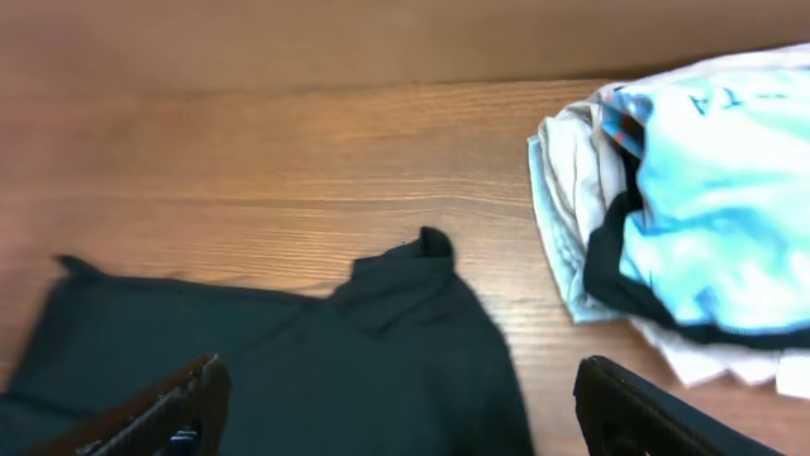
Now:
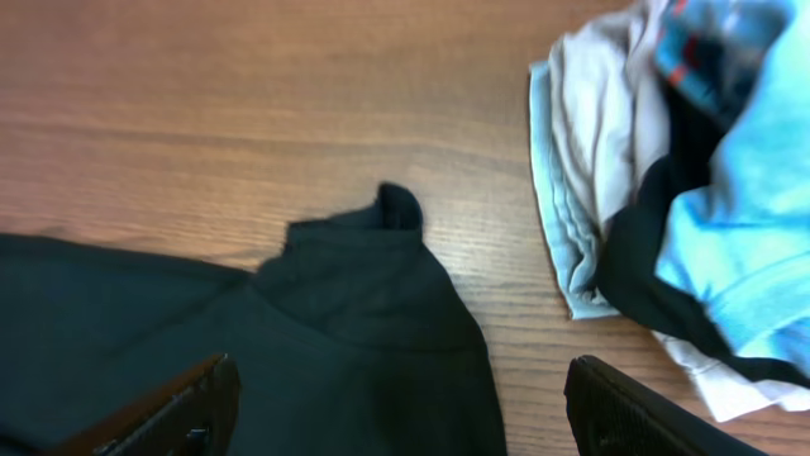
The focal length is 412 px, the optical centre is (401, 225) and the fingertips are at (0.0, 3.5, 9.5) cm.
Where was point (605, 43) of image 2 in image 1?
[576, 121]
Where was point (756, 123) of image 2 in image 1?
[652, 163]
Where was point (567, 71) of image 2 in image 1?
[550, 140]
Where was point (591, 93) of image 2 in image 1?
[568, 153]
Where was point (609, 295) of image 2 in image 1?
[594, 293]
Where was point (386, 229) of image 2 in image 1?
[426, 257]
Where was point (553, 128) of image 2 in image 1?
[546, 180]
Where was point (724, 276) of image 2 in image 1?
[659, 266]
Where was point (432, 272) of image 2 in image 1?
[463, 292]
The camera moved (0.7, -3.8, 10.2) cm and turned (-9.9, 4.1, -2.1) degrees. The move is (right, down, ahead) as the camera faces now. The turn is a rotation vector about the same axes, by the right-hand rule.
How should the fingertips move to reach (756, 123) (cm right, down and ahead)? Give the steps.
In image 1: (652, 163)
Lens distortion: small
Without the rotation = (652, 163) rotated by (9.9, -4.1, 2.1) degrees = (625, 101)
Shift in x = 625 - 756 = -131 px
Pixels from centre = 625 - 401 = 224 px
Depth = (focal length · move right - pixels from centre · move ahead) / shift = (412 · 0.7 - 224 · 10.2) / (-131) = (288.4 - 2284.8) / (-131) = -1996.4 / (-131) = 15.2 cm
Right of the camera ≈ 13.3 cm
Down from the camera ≈ -3.8 cm
From the fingertips = (right, down, depth) - fingertips = (13.3, -3.8, 15.2) - (0.0, 3.5, 9.5) = (13.3, -7.3, 5.7) cm
Is that point where the fingertips would close? no
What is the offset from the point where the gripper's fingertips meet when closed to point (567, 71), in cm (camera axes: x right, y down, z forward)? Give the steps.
In image 1: (550, 140)
Lens distortion: small
Without the rotation = (550, 140) rotated by (9.9, -4.1, 2.1) degrees = (528, 71)
Shift in x = 528 - 567 = -39 px
Pixels from centre = 528 - 401 = 127 px
Depth = (focal length · move right - pixels from centre · move ahead) / shift = (412 · 0.7 - 127 · 10.2) / (-39) = (288.4 - 1295.4) / (-39) = -1007 / (-39) = 25.8 cm
Right of the camera ≈ 10.6 cm
Down from the camera ≈ -9.8 cm
From the fingertips = (right, down, depth) - fingertips = (10.6, -9.8, 25.8) - (0.0, 3.5, 9.5) = (10.6, -13.3, 16.3) cm
Is that point where the fingertips would close? no
